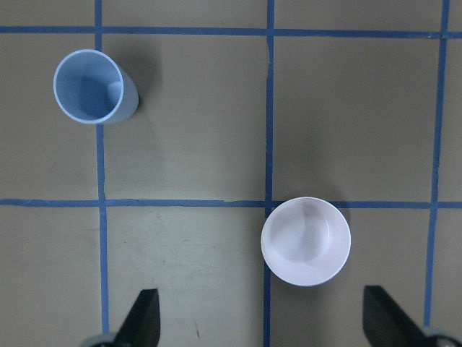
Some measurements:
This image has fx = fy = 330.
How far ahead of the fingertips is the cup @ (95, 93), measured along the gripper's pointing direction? 0.320 metres
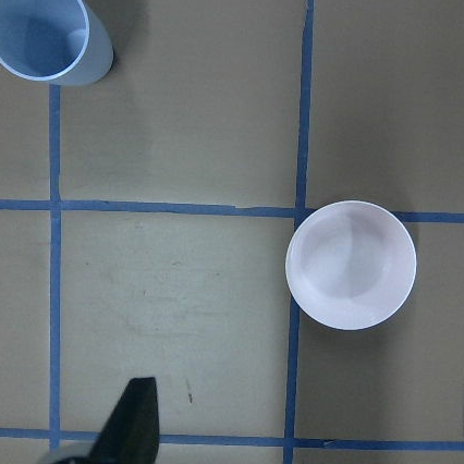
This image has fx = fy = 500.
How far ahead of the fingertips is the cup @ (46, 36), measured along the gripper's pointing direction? 0.329 metres
